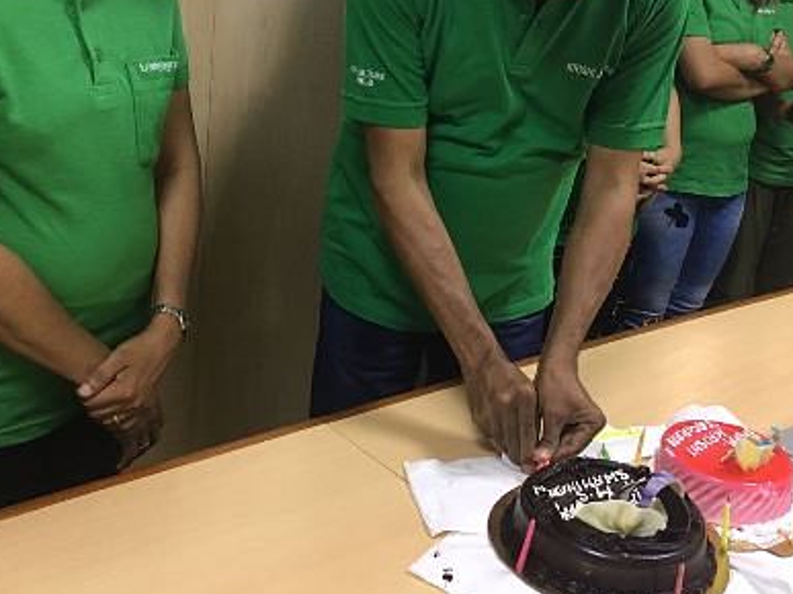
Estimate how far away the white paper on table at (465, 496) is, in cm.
117.6
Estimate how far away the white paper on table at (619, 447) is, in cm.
129.7
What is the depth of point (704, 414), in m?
1.379
